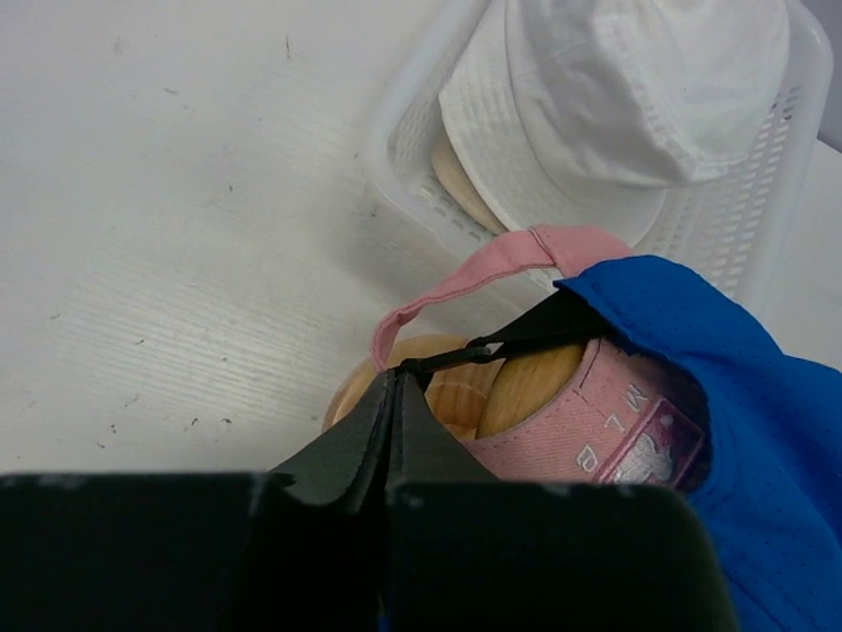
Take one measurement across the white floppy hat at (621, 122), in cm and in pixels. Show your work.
Real size: about 19.0 cm
Endpoints: (444, 122), (762, 122)
Size in pixels = 762 - 444 = 318 px
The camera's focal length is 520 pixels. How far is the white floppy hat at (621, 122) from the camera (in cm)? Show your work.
Depth = focal length * real size / size in pixels = 520 * 19.0 / 318 = 31.1 cm
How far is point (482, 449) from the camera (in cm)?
13.5
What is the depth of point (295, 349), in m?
0.33
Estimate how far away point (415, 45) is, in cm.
40.0
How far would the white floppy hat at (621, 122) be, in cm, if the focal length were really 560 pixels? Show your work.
Depth = focal length * real size / size in pixels = 560 * 19.0 / 318 = 33.5 cm
